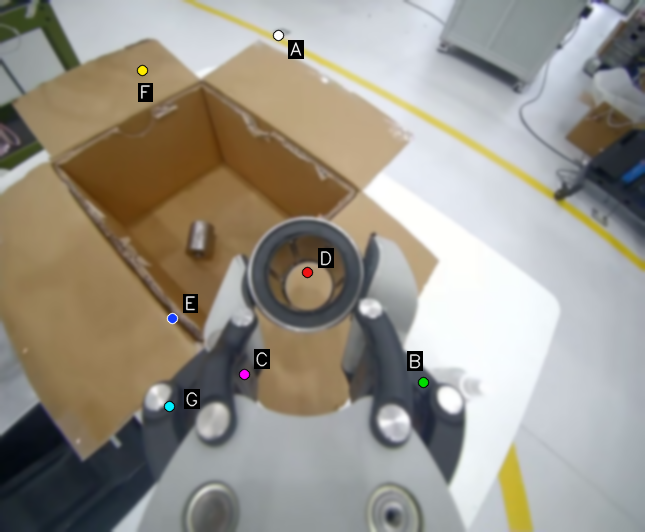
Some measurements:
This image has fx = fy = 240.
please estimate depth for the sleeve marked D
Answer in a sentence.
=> It's roughly 9.2 inches from the lens.
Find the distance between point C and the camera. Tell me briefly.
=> Estimated at 3.2 inches.
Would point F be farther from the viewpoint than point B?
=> Yes.
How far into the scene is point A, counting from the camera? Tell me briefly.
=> 79.3 inches from the camera.
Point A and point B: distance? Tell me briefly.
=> Roughly 110.1 inches.
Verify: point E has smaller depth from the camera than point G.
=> No.
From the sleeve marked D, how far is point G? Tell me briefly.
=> About 6.8 inches, straight-line.
